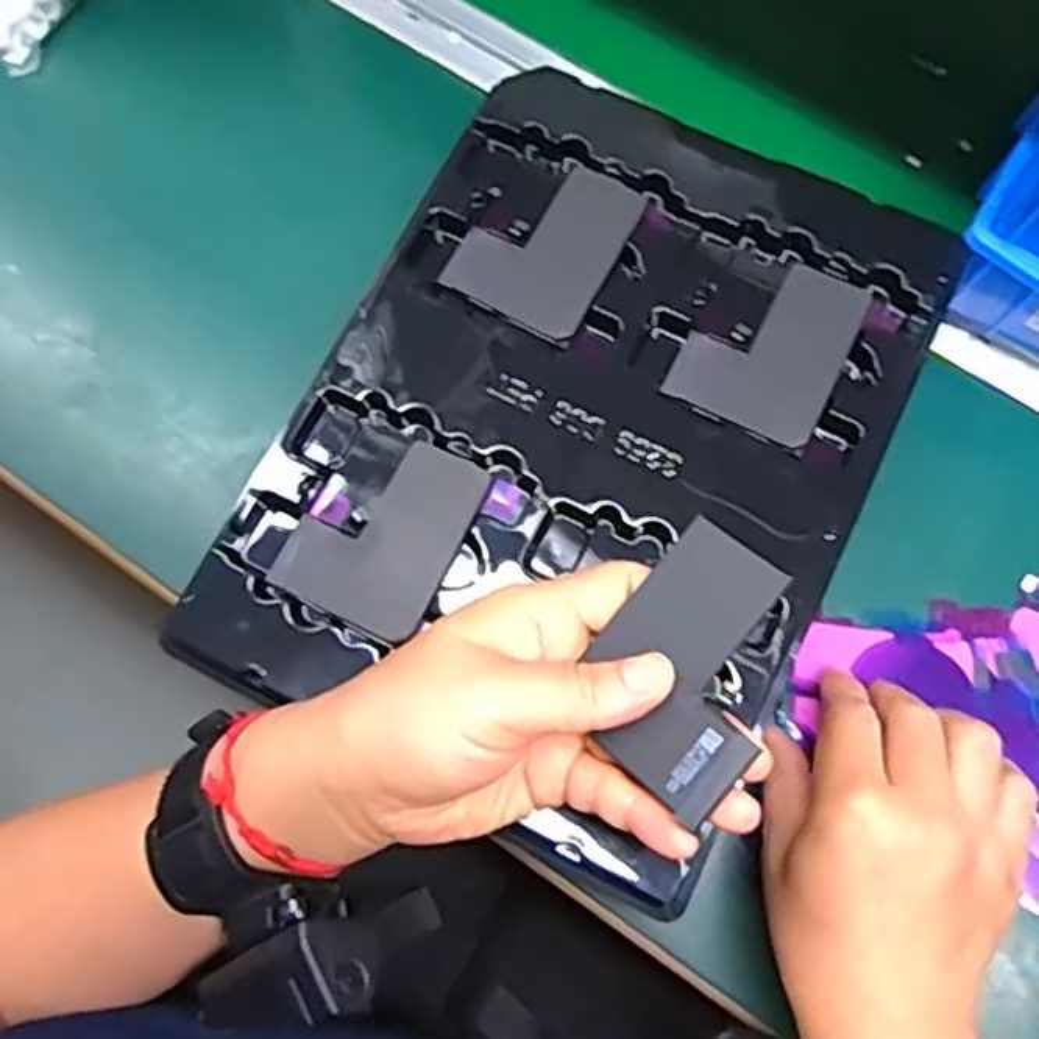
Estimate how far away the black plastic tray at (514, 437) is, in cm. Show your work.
Opposite edges: (558, 69), (293, 702)
True size ≈ 26.8 cm
Apparent size = √((558 − 293)² + (702 − 69)²) = 686 px
Focal length ≈ 910 px
Distance = focal length × true size ÷ apparent size = 910 × 26.8 ÷ 686 = 35.6 cm
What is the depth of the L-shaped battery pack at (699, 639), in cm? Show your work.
Opposite edges: (781, 570), (618, 768)
True size ≈ 7.9 cm
Apparent size = √((781 − 618)² + (768 − 570)²) = 256 px
Distance = focal length × true size ÷ apparent size = 910 × 7.9 ÷ 256 = 28.1 cm
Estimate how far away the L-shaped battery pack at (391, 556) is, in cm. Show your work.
Opposite edges: (426, 442), (334, 617)
True size ≈ 7.6 cm
Apparent size = √((426 − 334)² + (617 − 442)²) = 198 px
Distance = focal length × true size ÷ apparent size = 910 × 7.6 ÷ 198 = 34.9 cm
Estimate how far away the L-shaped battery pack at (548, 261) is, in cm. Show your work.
Opposite edges: (595, 172), (508, 321)
True size ≈ 7.2 cm
Apparent size = √((595 − 508)² + (321 − 172)²) = 173 px
Distance = focal length × true size ÷ apparent size = 910 × 7.2 ÷ 173 = 37.9 cm
